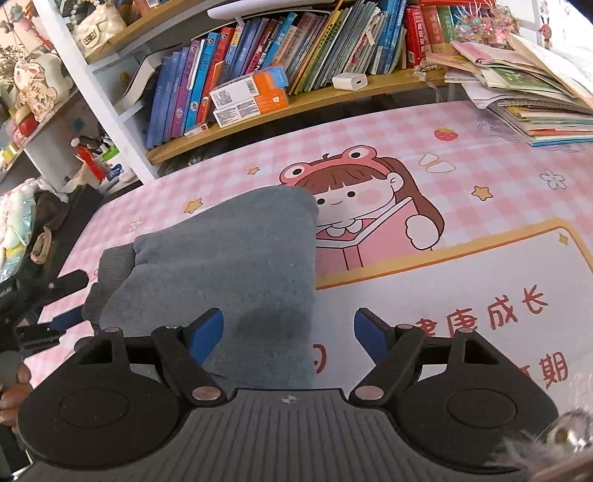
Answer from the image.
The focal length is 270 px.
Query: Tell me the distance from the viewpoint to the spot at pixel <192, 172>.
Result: 19.9 inches.
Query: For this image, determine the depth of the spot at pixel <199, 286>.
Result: 6.3 inches.
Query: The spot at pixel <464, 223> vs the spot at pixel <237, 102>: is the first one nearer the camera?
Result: Yes.
